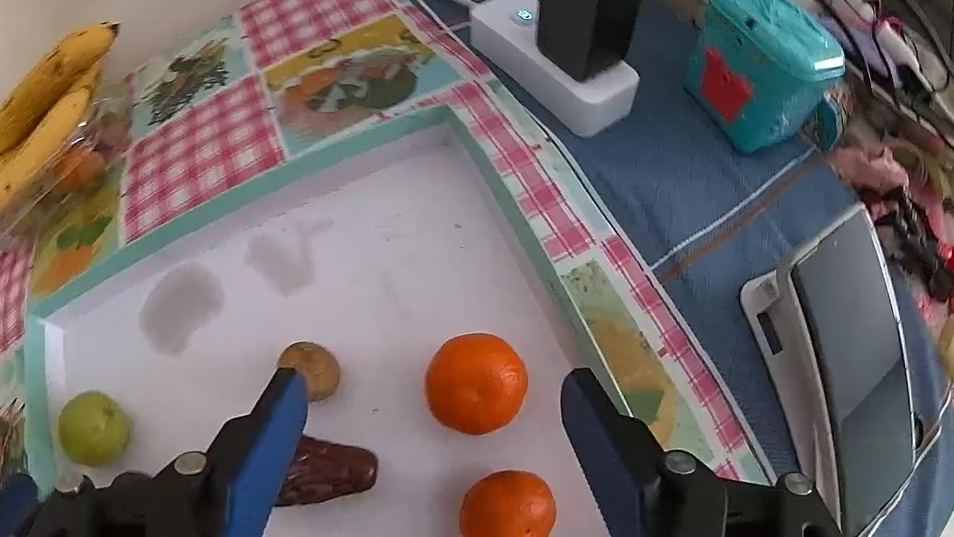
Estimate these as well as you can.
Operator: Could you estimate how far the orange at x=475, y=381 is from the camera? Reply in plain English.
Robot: The camera is separated from the orange at x=475, y=381 by 0.151 m.
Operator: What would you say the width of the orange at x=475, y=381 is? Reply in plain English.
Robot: The orange at x=475, y=381 has a width of 0.037 m.
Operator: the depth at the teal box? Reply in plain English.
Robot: From the viewpoint of this photo, the teal box is 0.166 m away.
